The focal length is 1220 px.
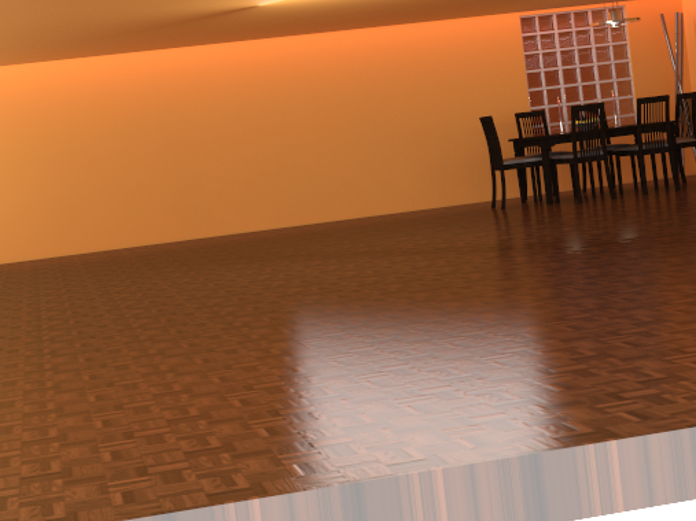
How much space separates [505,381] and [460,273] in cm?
272

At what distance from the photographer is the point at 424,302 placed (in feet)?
17.9

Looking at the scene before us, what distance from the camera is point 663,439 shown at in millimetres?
2933

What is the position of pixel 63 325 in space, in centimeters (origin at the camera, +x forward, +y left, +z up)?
(595, 140, -33)

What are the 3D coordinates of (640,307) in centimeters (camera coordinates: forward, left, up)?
(471, -109, -17)

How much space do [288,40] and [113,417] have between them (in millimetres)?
7858

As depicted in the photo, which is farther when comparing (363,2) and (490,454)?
(363,2)

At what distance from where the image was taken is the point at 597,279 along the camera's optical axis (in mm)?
5610

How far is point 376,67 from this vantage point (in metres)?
11.4

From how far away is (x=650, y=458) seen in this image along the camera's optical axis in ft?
9.60

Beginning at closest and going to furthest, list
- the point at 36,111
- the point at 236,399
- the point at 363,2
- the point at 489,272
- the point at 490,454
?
the point at 490,454
the point at 236,399
the point at 489,272
the point at 363,2
the point at 36,111

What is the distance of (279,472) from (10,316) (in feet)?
13.4

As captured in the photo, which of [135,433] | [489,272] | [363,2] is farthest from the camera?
[363,2]

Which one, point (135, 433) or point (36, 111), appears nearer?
point (135, 433)

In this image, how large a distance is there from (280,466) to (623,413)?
874 millimetres

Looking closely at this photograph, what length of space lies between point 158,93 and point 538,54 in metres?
3.67

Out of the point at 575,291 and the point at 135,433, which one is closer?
the point at 135,433

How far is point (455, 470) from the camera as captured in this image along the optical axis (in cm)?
281

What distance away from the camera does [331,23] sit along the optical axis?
10058 millimetres

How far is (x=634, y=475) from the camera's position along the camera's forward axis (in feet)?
9.58

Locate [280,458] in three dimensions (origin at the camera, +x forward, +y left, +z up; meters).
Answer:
(3.02, 0.17, -0.48)

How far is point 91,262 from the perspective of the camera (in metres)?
9.68

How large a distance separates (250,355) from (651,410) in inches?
69.9
